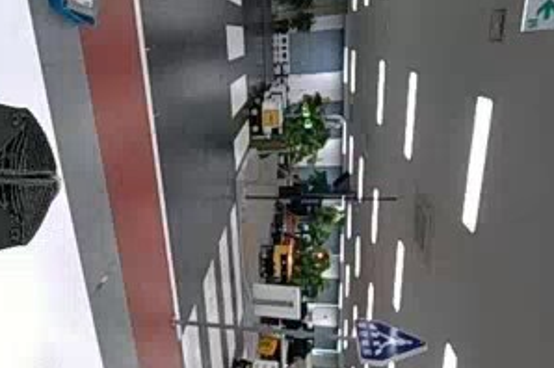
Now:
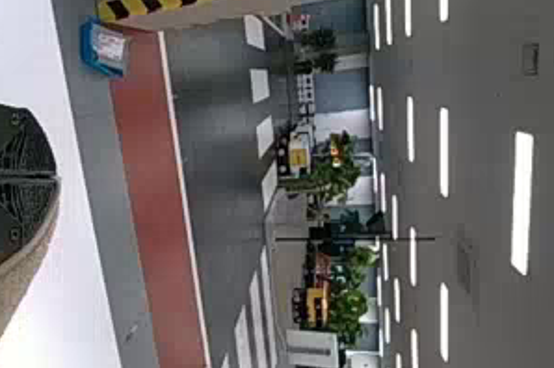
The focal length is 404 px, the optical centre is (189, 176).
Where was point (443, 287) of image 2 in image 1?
[400, 244]
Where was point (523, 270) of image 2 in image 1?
[472, 229]
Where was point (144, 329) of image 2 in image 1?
[114, 278]
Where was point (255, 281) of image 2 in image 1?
[224, 237]
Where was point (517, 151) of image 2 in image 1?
[477, 115]
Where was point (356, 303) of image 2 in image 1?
[319, 260]
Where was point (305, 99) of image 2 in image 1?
[280, 59]
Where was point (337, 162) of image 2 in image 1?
[308, 123]
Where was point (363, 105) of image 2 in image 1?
[337, 67]
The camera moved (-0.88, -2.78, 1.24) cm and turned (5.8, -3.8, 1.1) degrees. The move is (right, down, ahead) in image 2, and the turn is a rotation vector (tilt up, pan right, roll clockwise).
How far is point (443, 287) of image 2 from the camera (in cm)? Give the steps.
In image 1: (400, 244)
Lens distortion: small
With the camera's turn undone = (400, 244) rotated by (-5.8, 3.8, -1.1) degrees = (443, 286)
Disparity in y = 286 - 287 = -1 px, too small to triangulate
Depth ≈ 614.2 cm
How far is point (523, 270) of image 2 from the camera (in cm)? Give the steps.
In image 1: (472, 229)
Lens distortion: small
With the camera's turn undone = (472, 229) rotated by (-5.8, 3.8, -1.1) degrees = (521, 269)
Disparity in x = 521 - 523 = -2 px, too small to triangulate
Depth ≈ 347.4 cm
